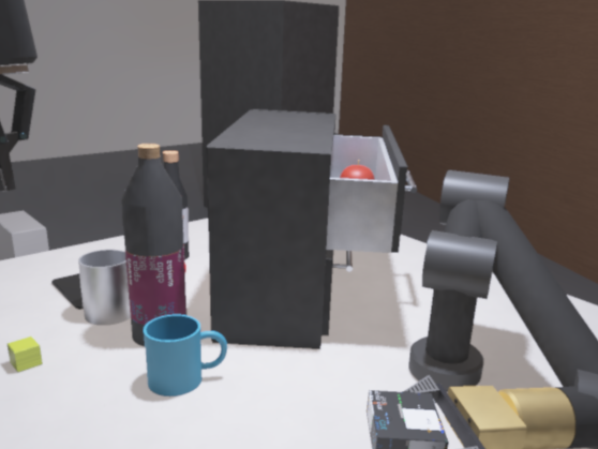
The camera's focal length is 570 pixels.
How far would I have to move to get from the block near <25, 354> to the box near <404, 427> in a straight line?
1. 14.1cm
2. 114.3cm
3. 56.9cm
4. 28.3cm
3
How far would I have to move to get from the spot at pixel <13, 325> to the mug near <177, 357> in a straight line?
1. 11.6cm
2. 6.5cm
3. 36.3cm
4. 20.5cm
3
How far would I have to move to get from the spot at pixel <36, 354> to the spot at pixel <552, 406> in a straight line?
1. 69.6cm
2. 33.1cm
3. 15.8cm
4. 7.5cm
1
How far would I have to move to get from the spot at pixel <73, 312> to the spot at pixel <93, 278> in a straight line?
1. 11.2cm
2. 7.8cm
1
How far would I have to move to get from the spot at pixel <280, 164> to the spot at pixel <288, 348> in a straight line?
1. 30.0cm
2. 48.3cm
1
Give me the depth of the block near <25, 354>.
1. 49.0cm
2. 82.7cm
2
the depth at the spot at pixel <93, 278>?
1. 93.6cm
2. 131.3cm
1
